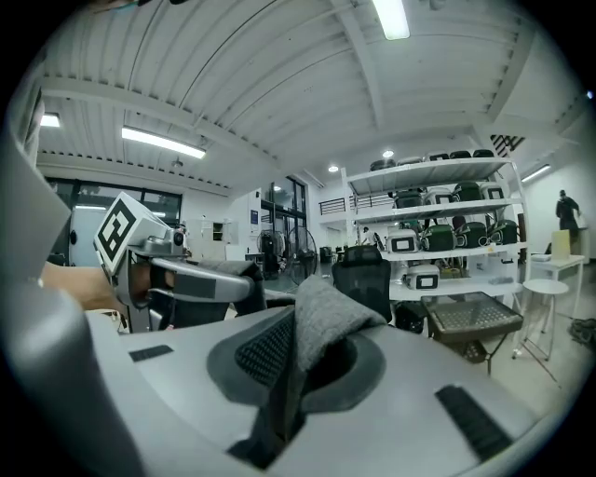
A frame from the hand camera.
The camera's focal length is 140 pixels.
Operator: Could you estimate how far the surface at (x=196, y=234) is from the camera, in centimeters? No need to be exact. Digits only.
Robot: 262
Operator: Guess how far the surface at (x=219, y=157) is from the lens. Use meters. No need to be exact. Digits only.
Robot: 2.31
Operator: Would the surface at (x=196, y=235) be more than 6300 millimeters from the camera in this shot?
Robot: nope
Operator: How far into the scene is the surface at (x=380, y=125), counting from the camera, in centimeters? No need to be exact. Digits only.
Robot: 150
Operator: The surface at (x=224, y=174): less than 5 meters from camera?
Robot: yep
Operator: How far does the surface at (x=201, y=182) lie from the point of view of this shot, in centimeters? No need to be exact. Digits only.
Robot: 305
